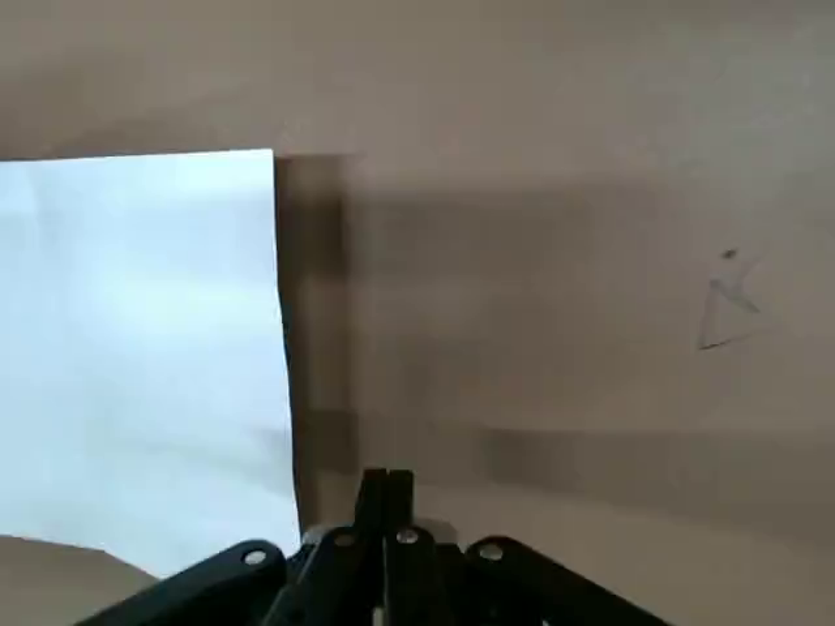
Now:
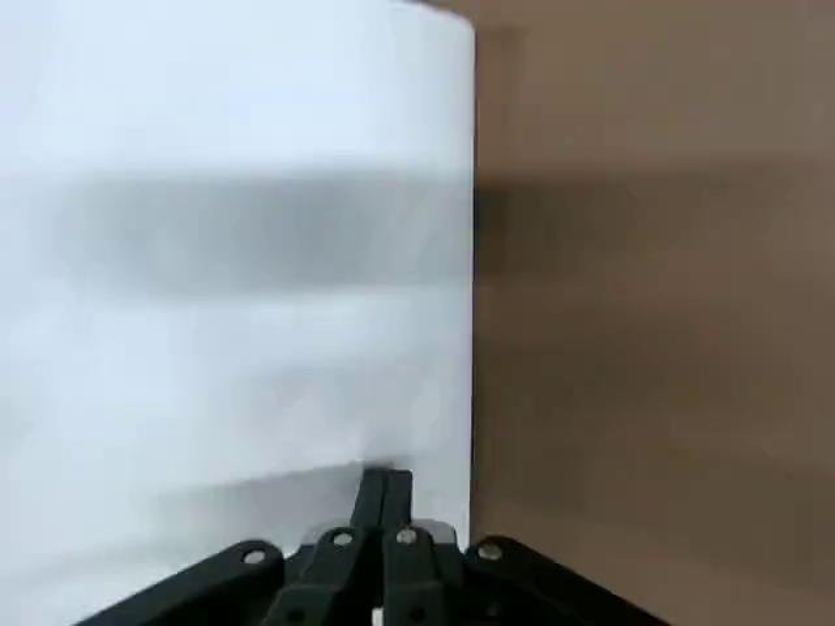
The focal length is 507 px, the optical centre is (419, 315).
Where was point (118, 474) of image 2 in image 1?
out of view
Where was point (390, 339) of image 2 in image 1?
out of view
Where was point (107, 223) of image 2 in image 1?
out of view
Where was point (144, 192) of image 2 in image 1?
out of view
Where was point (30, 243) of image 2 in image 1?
out of view
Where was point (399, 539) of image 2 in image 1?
on the gripper
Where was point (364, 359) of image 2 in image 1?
out of view
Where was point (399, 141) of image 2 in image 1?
out of view
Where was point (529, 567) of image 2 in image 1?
on the gripper
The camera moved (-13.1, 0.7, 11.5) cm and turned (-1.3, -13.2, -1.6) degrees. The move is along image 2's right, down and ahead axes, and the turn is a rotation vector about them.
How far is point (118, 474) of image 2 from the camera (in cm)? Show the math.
Same point in image 1: out of view, so can't triangulate
Depth: about 13.2 cm
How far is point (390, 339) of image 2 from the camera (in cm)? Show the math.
Same point in image 1: out of view, so can't triangulate
Depth: about 15.1 cm
